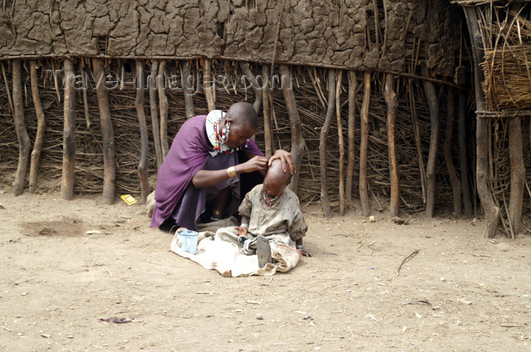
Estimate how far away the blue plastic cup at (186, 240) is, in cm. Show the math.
Opposite edges: (187, 229), (187, 253)
Physical size ≈ 20.4 cm
Size in the image = 253 - 229 = 24 px
Focal length ≈ 530 px
Distance = focal length * physical size / size in the image = 530 * 20.4 / 24 = 450.5 cm
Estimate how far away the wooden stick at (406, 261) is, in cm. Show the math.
Opposite edges: (419, 249), (397, 273)
Physical size ≈ 28.7 cm
Size in the image = sqrt((419 - 397)^2 + (273 - 249)^2) = 33 px
Distance = focal length * physical size / size in the image = 530 * 28.7 / 33 = 460.9 cm
